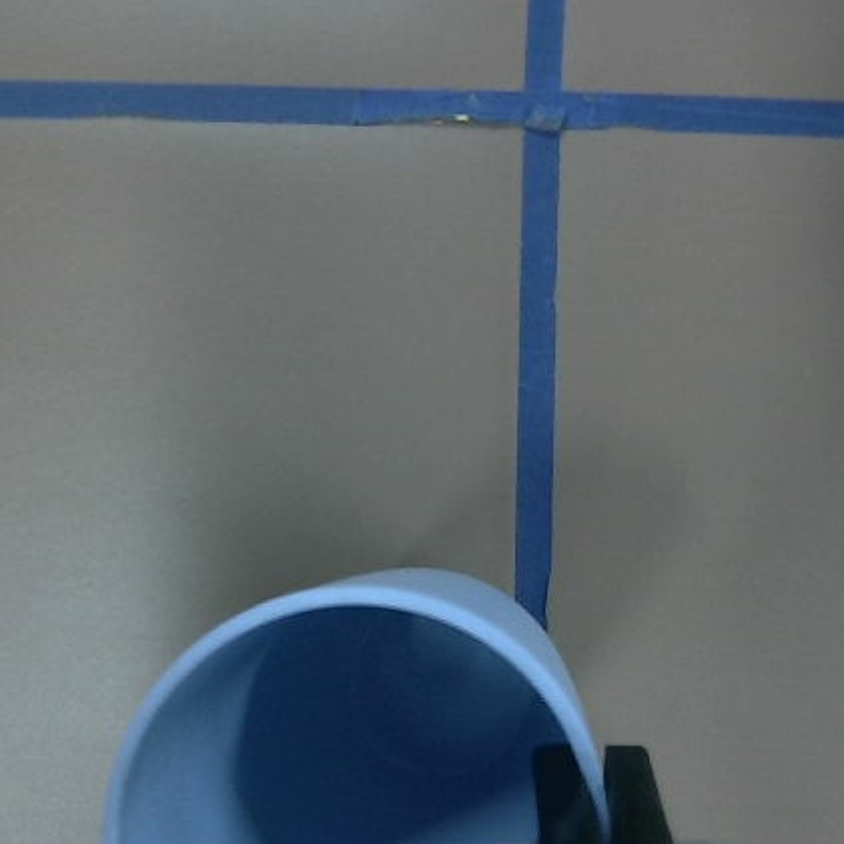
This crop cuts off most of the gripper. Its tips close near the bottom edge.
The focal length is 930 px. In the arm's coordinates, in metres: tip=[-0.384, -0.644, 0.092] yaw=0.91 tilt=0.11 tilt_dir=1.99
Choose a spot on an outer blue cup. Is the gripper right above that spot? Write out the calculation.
Outer blue cup: pixel (341, 738)
Going straight down, the gripper lands at: (590, 803)
Error right in the picture ~ -0.052 m
Error up in the picture ~ -0.009 m (as if seen from straight overhead; perspective puts the point's pixel above the landing spot)
Picture right, in the arm's axes = (cos(yaw), sin(yaw)) = (cos(0.91), sin(0.91)) = (0.614, 0.790)
Picture up, in the arm's axes = (-sin(yaw), cos(yaw)) = (-0.790, 0.614)
Move = error right * picture right + error up * picture up = -0.052 * (0.614, 0.790) + (-0.009) * (-0.790, 0.614) = (-0.025, -0.047) m
Target = tip + move = (-0.384, -0.644) + (-0.025, -0.047) = (-0.409, -0.691) m
Length of the move = sqrt((-0.025)**2 + (-0.047)**2) = 0.053 m
Lined up (within 0.02 m)? 0.053 >= 0.02, so no
